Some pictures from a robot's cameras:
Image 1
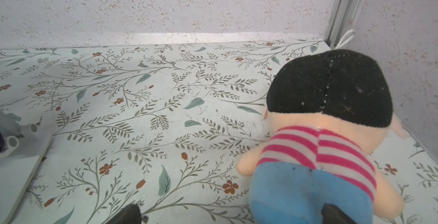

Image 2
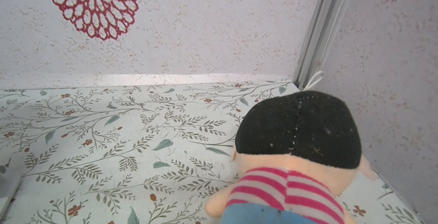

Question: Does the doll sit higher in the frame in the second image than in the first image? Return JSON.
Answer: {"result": "no"}

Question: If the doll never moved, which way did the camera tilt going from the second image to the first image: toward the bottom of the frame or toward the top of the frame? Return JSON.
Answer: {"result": "toward the bottom of the frame"}

